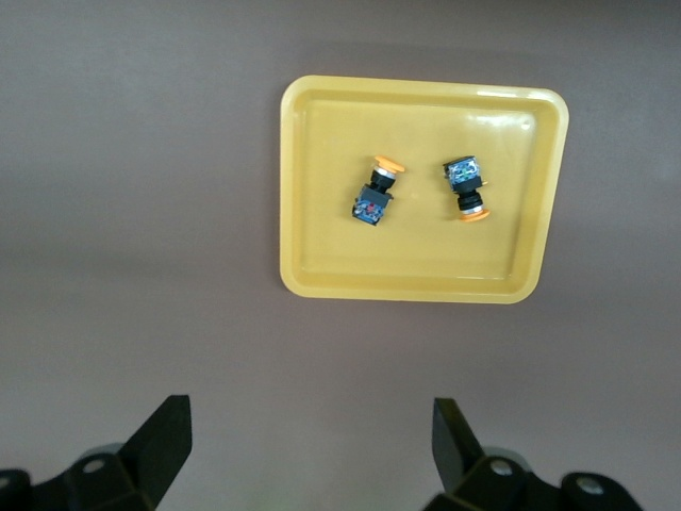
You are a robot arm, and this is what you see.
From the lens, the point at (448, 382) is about 602 mm away.
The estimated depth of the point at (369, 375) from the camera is 596 mm.
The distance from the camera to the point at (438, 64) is 482 mm.
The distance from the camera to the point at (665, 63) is 486 mm.
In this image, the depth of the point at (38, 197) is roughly 513 mm.
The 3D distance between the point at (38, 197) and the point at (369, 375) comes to 495 mm.
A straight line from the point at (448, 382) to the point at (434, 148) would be 334 mm long.
